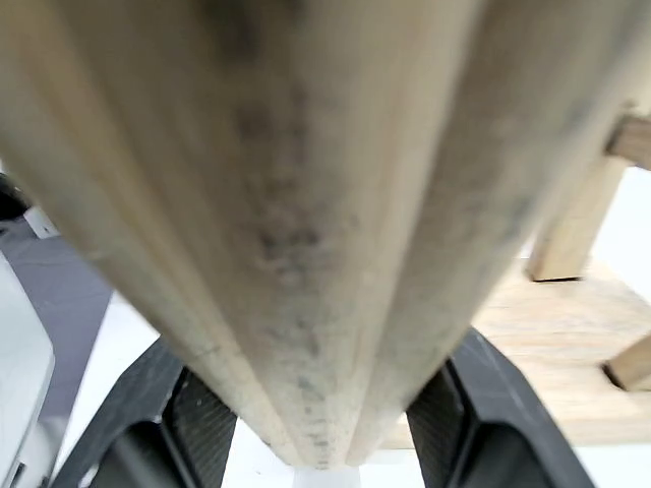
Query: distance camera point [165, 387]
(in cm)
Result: 5.9 centimeters.
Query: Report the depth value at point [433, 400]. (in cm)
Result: 6.5 centimeters.
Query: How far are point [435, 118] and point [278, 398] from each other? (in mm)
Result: 57 millimeters.
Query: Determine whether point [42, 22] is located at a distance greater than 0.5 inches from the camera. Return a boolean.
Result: True
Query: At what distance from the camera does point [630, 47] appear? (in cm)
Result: 2.6 centimeters.
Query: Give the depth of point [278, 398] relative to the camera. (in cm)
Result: 6.4 centimeters.
